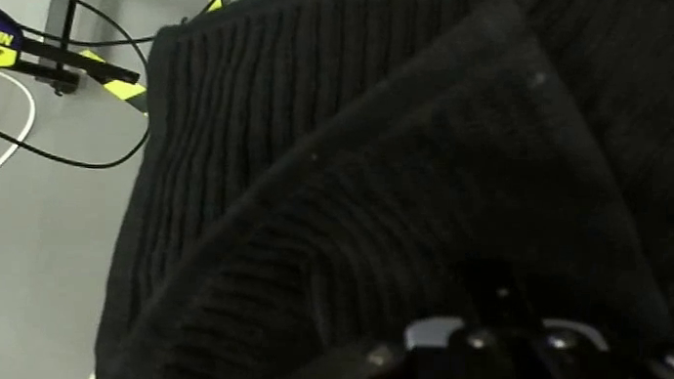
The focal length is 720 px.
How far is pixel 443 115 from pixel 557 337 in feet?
0.198

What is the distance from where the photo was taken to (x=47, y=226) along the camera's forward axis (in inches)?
67.03

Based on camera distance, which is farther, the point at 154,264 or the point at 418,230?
the point at 154,264

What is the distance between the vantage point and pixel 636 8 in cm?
15.8

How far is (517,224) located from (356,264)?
42mm

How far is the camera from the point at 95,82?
5.440 feet

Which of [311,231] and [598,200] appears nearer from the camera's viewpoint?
[598,200]

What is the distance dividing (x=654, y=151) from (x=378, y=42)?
0.083 metres

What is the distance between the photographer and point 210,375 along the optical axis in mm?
191

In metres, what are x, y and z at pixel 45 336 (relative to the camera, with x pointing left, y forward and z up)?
(0.685, 1.686, -0.347)

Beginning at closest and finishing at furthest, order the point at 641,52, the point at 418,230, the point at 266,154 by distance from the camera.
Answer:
the point at 641,52, the point at 418,230, the point at 266,154

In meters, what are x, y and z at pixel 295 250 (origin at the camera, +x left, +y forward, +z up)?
(0.011, 0.189, -0.016)

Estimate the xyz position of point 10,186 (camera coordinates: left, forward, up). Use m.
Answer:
(0.791, 1.765, 0.006)

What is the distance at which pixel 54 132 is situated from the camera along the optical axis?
1.712 metres

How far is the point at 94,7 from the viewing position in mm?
1644

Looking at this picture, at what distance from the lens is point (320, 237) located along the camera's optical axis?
18.6 cm

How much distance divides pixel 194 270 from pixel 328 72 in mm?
69

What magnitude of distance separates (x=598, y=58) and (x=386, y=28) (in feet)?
0.208

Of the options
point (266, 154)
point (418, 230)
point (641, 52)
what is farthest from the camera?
point (266, 154)

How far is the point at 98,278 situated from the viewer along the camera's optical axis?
162.7 centimetres

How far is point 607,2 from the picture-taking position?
0.527 feet

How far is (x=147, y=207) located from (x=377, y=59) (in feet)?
0.315
